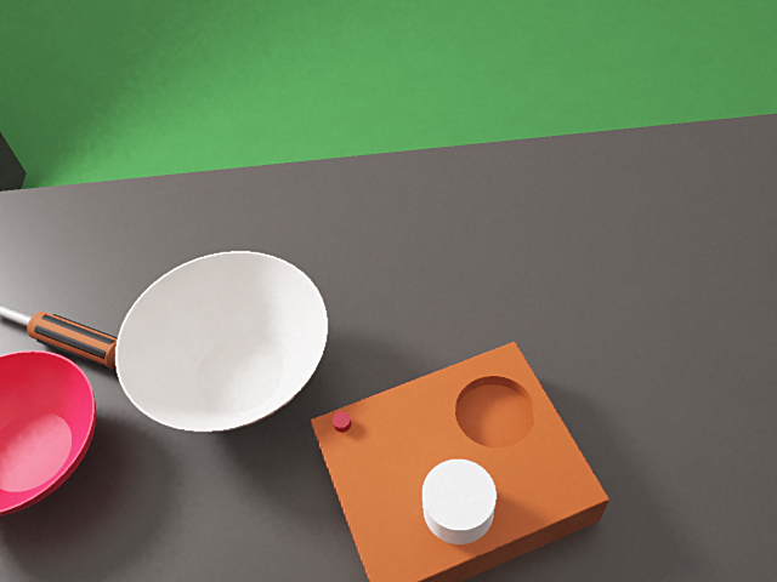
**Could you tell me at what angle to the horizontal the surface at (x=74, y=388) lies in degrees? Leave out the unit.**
50

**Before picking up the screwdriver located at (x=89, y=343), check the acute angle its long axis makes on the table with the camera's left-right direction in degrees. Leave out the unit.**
24

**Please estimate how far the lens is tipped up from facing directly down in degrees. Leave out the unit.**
36

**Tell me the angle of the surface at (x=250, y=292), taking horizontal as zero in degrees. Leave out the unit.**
53

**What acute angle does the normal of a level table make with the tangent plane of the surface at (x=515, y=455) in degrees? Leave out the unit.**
90

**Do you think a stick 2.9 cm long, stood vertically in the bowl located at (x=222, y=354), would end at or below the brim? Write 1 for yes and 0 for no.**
1

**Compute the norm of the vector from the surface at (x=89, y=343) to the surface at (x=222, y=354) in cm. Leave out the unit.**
8.9

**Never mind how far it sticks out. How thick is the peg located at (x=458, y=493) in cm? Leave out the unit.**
3.8

